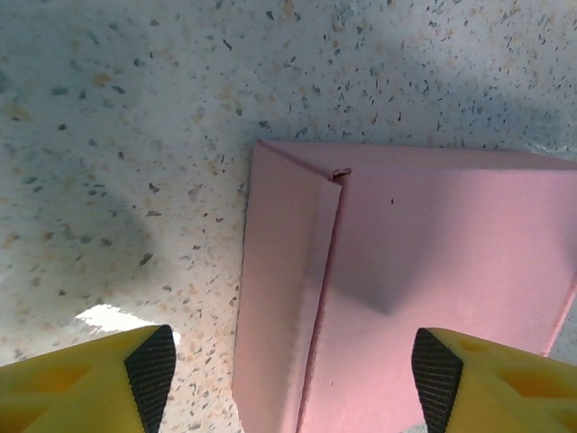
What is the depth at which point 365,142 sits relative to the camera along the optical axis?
12.8cm

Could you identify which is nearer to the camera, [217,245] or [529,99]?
[217,245]

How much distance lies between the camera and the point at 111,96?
0.085 meters

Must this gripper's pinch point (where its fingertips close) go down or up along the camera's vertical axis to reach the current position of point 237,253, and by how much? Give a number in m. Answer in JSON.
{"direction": "up", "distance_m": 0.022}

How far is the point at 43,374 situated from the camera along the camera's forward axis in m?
0.067

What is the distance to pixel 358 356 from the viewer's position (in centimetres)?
9.9

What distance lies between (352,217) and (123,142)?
6.1 centimetres

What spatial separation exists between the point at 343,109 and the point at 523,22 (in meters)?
0.097

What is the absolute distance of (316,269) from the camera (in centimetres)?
8.3

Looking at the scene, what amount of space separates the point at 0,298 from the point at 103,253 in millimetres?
26

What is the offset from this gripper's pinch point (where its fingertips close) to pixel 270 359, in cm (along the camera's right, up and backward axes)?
(-0.7, -0.8, -1.0)

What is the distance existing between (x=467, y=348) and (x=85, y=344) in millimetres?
84

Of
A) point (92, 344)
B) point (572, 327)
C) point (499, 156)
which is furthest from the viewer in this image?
point (572, 327)

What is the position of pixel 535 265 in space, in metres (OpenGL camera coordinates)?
(0.097, -0.019, -0.136)

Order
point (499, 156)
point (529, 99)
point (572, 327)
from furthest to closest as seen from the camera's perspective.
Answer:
point (572, 327) → point (529, 99) → point (499, 156)

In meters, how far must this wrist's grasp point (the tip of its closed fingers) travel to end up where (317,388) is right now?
0.015

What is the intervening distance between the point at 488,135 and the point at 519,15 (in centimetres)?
4.9

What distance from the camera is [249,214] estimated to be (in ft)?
0.366

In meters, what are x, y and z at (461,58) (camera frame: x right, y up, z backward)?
(0.068, 0.062, -0.137)

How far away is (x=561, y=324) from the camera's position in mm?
172

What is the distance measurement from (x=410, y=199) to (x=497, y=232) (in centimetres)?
4.7

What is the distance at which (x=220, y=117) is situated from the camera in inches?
3.93

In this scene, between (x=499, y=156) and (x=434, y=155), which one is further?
(x=499, y=156)

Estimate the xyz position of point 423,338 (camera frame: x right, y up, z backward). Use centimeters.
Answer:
(3.4, -3.1, -8.7)

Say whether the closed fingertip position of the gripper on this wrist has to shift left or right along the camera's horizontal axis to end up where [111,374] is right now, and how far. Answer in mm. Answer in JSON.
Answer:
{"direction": "left", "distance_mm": 34}

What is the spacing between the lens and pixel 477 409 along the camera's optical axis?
63 mm

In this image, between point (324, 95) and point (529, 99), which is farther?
point (529, 99)
